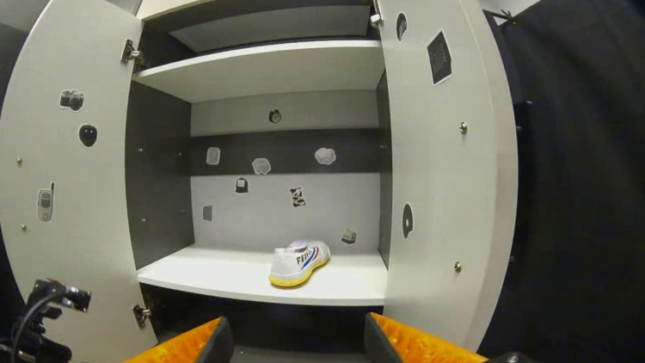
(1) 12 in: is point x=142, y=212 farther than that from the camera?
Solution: yes
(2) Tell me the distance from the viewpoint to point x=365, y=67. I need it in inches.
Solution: approx. 20 in
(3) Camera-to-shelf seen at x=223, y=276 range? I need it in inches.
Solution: approx. 19 in
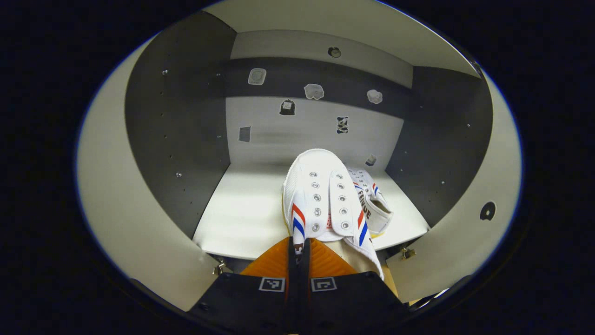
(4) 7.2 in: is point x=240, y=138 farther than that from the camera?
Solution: yes
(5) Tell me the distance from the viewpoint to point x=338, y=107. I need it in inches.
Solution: approx. 12 in
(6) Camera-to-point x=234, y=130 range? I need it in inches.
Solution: approx. 13 in
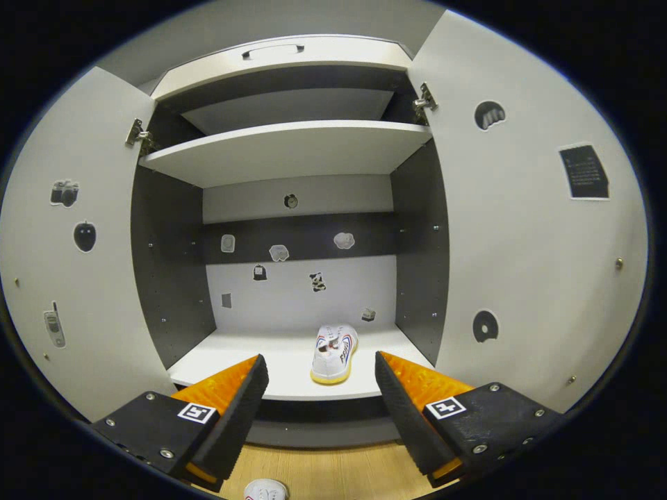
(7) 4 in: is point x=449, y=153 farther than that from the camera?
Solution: yes
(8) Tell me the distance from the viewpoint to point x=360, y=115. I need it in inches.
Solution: approx. 19 in
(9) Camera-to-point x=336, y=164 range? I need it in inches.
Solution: approx. 18 in
